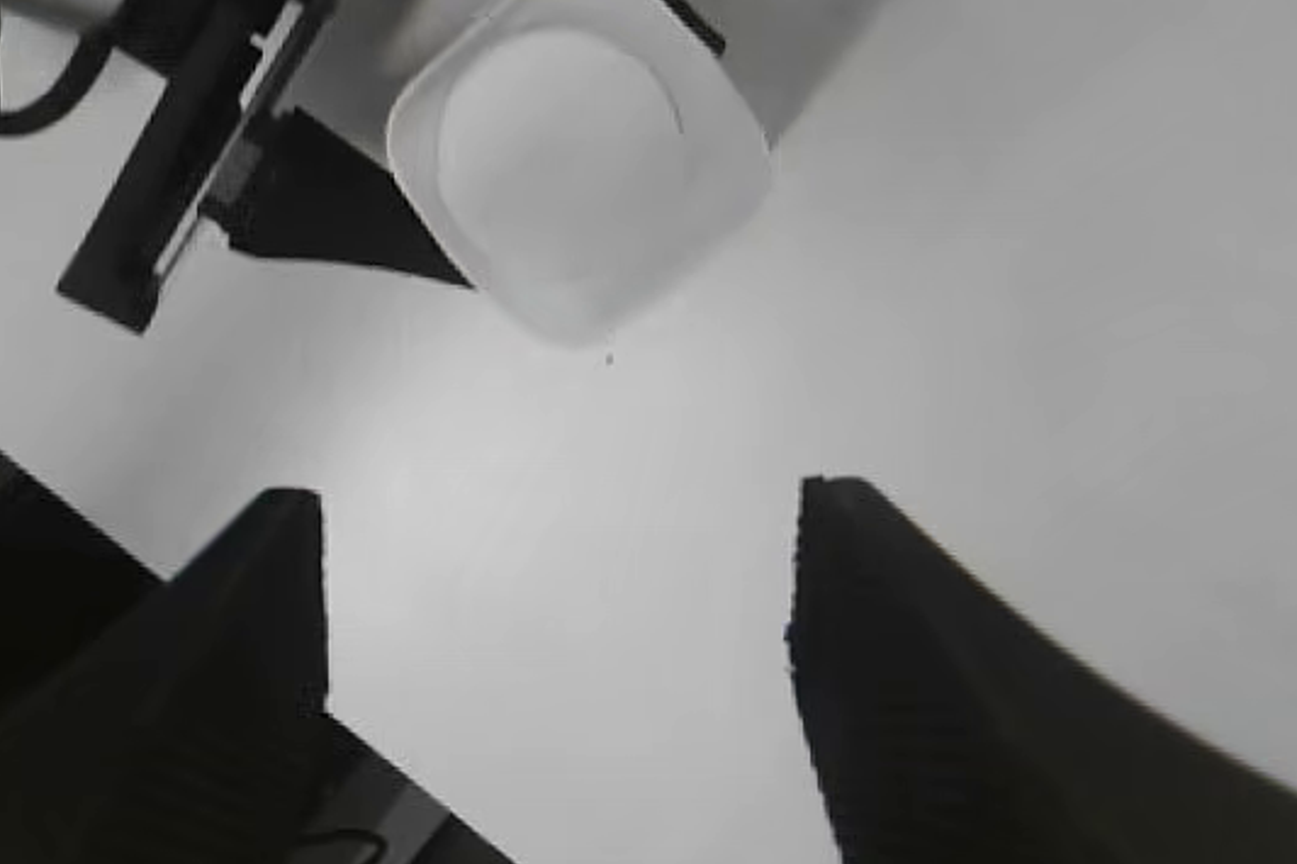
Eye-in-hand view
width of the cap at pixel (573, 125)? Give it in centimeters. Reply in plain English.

I'd estimate 5.5 cm.

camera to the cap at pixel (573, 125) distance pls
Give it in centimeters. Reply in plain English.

The cap at pixel (573, 125) sits about 17.6 cm away.

